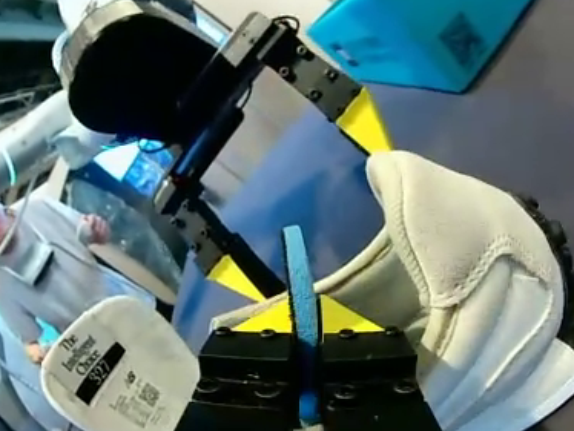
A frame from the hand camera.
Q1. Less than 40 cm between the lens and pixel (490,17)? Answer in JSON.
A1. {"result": true}

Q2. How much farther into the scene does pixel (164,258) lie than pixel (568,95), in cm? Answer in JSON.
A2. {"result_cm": 220.9}

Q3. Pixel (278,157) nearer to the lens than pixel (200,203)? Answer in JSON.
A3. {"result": false}

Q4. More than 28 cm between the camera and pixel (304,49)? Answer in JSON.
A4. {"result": false}

